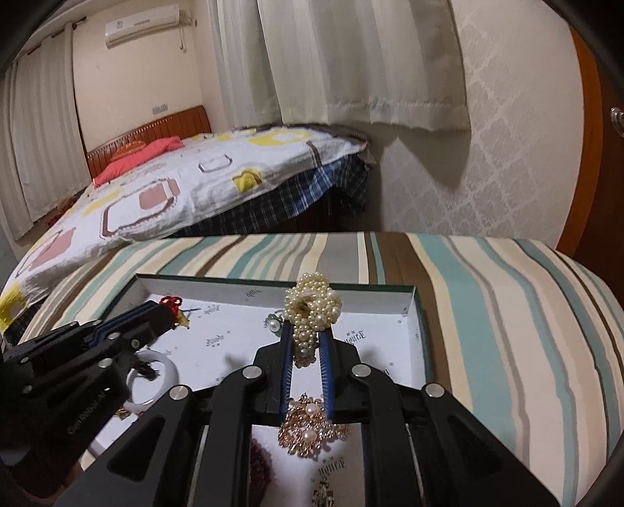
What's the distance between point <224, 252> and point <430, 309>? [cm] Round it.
Just about 28 centimetres.
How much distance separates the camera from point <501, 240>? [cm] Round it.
Approximately 31 centimetres.
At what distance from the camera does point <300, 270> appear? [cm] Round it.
Looks like 26 centimetres.
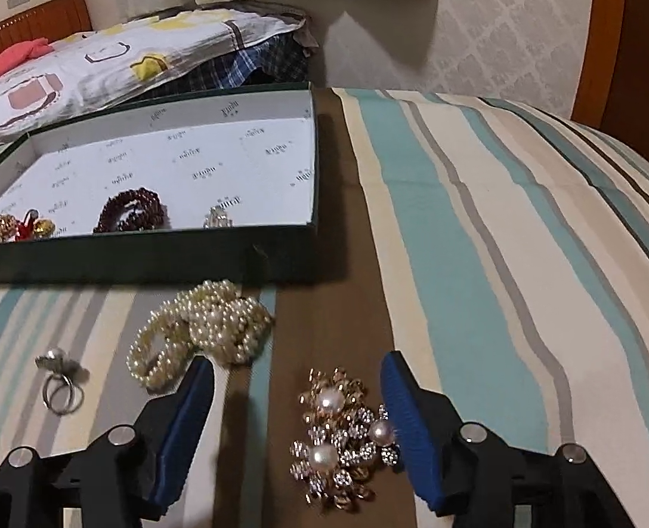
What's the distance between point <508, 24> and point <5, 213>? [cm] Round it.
Just about 86 centimetres.
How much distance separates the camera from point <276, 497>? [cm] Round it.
Approximately 10 centimetres.
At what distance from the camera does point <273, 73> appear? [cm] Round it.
Looks like 85 centimetres.
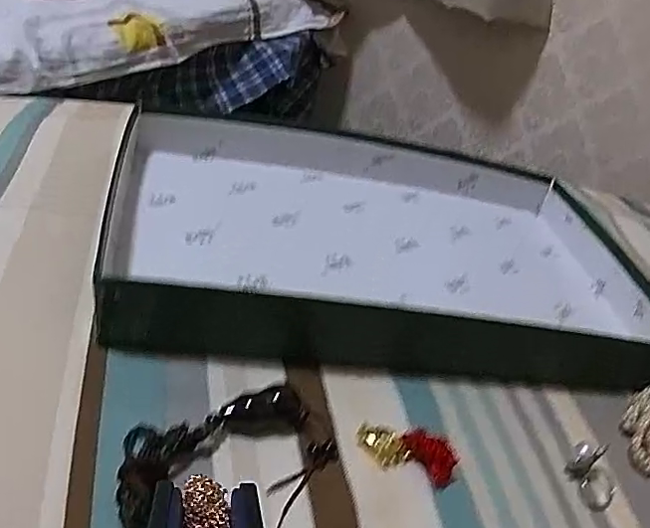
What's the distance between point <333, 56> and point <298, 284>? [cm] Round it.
Just about 93 centimetres.
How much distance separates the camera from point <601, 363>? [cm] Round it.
Approximately 30 centimetres.
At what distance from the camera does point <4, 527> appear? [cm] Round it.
Looks like 16 centimetres.
